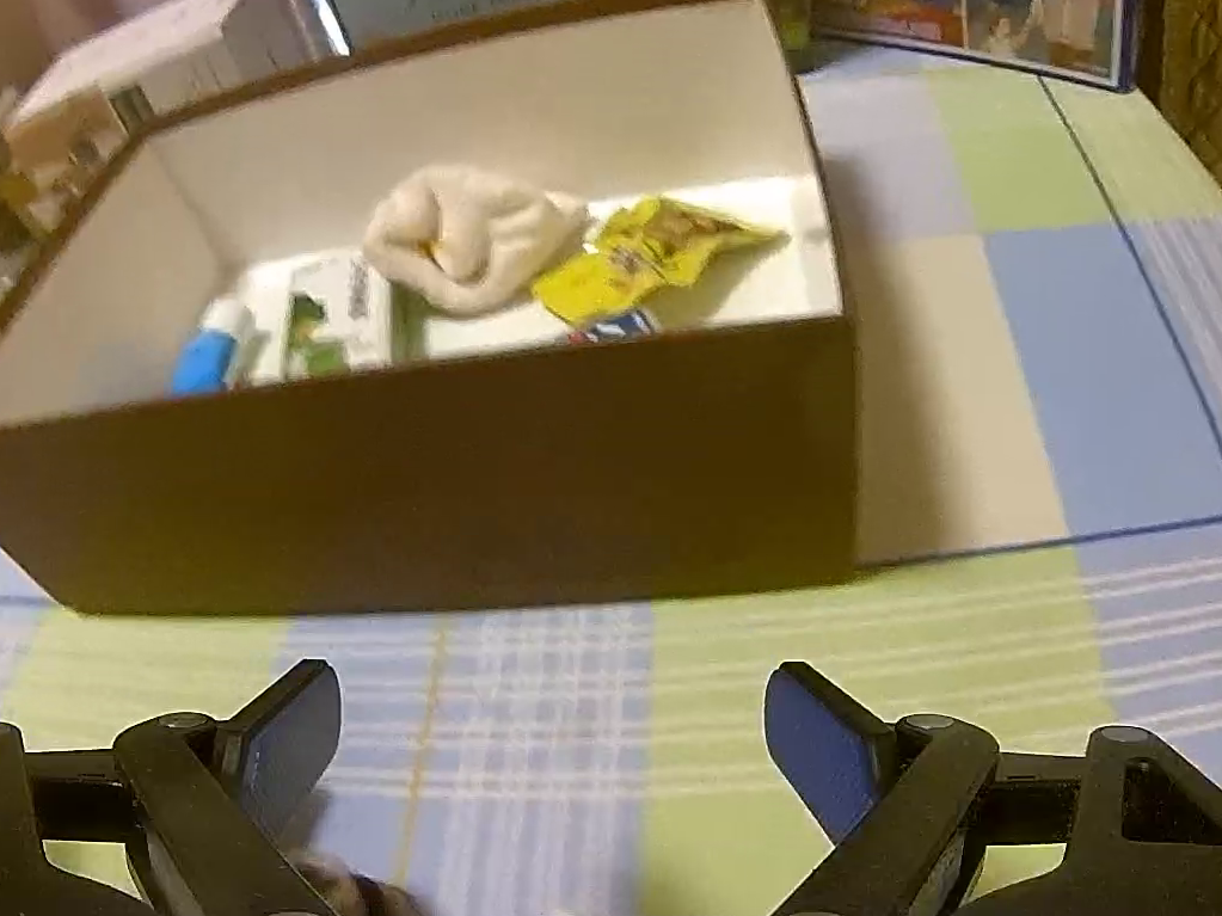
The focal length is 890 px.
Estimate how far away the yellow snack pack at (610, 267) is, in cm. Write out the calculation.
True size ≈ 9.7 cm
Opposite edges: (540, 301), (723, 215)
Size in the image = √((723 − 540)² + (301 − 215)²) = 202 px
Depth = focal length × true size ÷ size in the image = 890 × 9.7 ÷ 202 = 42.7 cm
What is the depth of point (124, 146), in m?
0.426
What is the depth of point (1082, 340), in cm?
32.5
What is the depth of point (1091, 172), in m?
0.391
